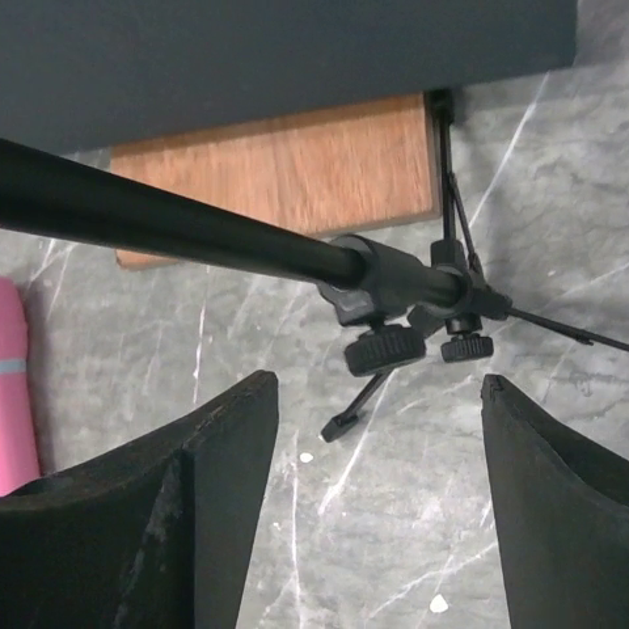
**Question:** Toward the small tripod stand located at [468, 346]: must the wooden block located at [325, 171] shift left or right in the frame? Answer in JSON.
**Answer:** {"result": "right"}

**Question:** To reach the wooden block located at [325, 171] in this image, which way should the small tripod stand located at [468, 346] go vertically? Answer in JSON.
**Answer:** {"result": "up"}

